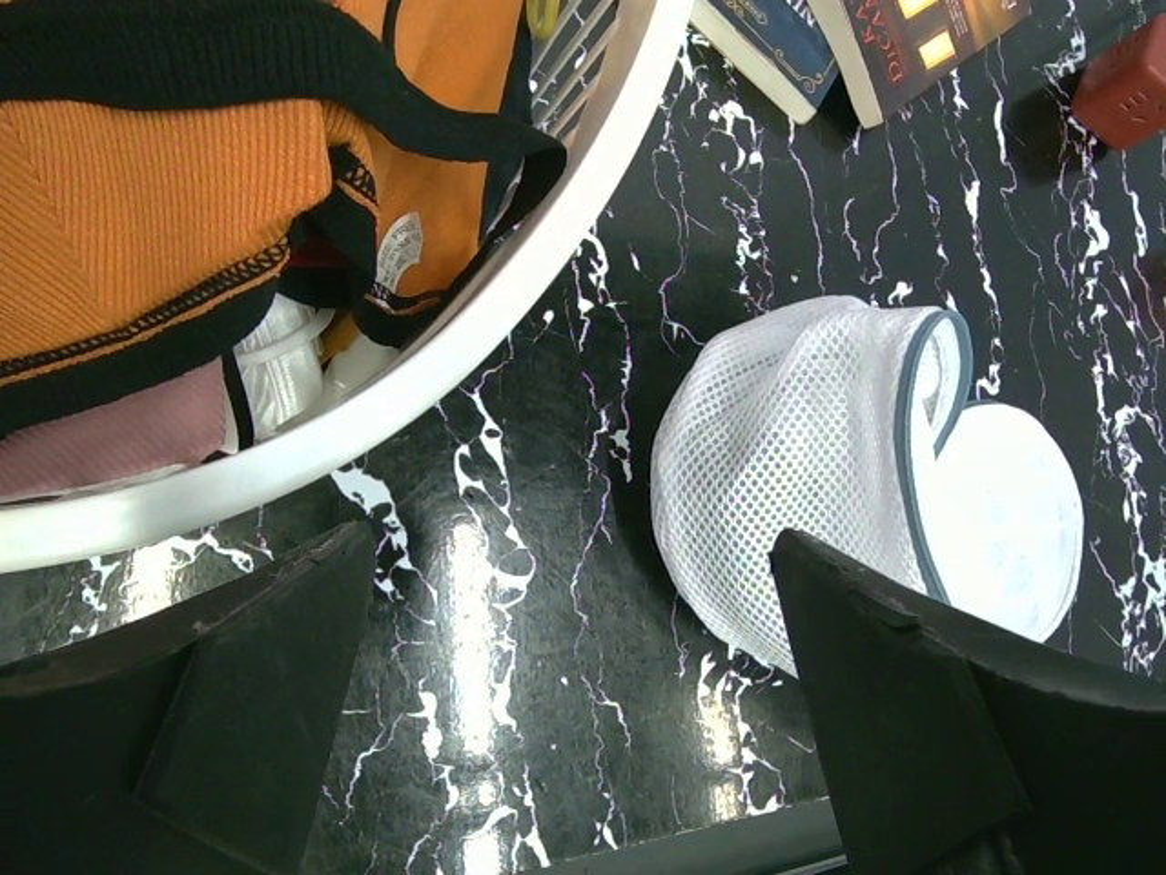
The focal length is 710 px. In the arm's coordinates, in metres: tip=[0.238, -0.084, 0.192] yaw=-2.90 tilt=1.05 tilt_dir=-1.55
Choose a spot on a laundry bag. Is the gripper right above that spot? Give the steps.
Laundry bag: pixel (824, 420)
Going straight down, the gripper lands at: (430, 540)
Gap right in the image: about 0.131 m
Gap up in the image: about 0.047 m
Image right, in the arm's axes = (cos(yaw), sin(yaw)) = (cos(-2.90), sin(-2.90)) = (-0.971, -0.239)
Image up, in the arm's axes = (-sin(yaw), cos(yaw)) = (0.239, -0.971)
Move = gap right * image right + gap up * image up = 0.131 * (-0.971, -0.239) + 0.047 * (0.239, -0.971) = (-0.116, -0.077) m
Goal = tip + move = (0.238, -0.084) + (-0.116, -0.077) = (0.122, -0.161) m
Length of the move = sqrt((-0.116)^2 + (-0.077)^2) = 0.139 m
Lined up (within 0.02 m)? 0.139 >= 0.02, so no
